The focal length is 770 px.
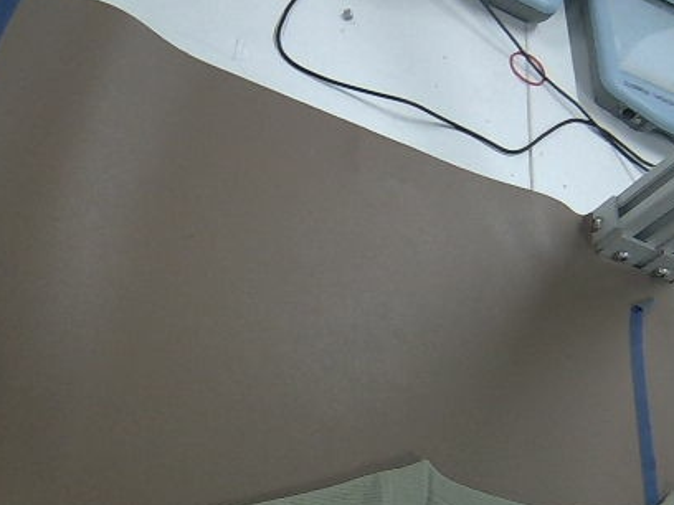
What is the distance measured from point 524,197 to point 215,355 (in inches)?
9.53

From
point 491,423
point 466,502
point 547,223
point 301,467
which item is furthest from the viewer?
point 547,223

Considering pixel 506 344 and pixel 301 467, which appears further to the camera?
pixel 506 344

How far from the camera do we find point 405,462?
359mm

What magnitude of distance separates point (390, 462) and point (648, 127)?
56.1 cm

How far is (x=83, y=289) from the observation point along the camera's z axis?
0.335 m

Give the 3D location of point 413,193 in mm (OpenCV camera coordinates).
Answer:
(45, -34, 455)

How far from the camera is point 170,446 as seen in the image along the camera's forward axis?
0.315 meters

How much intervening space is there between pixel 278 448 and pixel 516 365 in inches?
6.01

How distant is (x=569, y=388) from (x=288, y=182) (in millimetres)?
193

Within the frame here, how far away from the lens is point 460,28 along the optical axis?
75.3 centimetres

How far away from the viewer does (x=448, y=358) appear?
1.320 feet

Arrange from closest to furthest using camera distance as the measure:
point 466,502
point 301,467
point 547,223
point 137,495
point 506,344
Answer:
point 137,495 → point 301,467 → point 466,502 → point 506,344 → point 547,223

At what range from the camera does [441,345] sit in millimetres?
405

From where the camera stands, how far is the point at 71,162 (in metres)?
0.366

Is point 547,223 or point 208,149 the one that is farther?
point 547,223

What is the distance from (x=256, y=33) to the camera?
0.630 metres

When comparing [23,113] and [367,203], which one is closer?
[23,113]

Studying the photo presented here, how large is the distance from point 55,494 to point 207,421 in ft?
0.225

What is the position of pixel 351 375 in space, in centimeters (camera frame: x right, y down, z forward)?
(0.7, 6.0, 37.1)

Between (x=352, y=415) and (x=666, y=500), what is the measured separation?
7.50 inches

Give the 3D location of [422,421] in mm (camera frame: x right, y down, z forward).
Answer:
(42, 83, 374)

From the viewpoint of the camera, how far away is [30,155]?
359 mm
